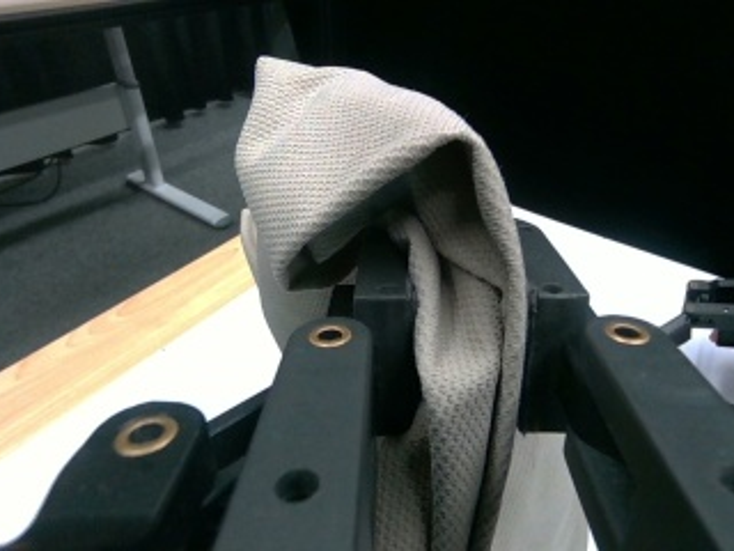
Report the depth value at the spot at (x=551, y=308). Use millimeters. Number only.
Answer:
80
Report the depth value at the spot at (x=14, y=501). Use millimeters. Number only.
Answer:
324
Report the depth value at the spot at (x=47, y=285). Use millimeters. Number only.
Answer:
1474
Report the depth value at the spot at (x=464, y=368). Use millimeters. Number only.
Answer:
79
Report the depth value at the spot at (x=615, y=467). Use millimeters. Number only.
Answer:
69
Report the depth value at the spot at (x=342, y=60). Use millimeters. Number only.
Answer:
1261
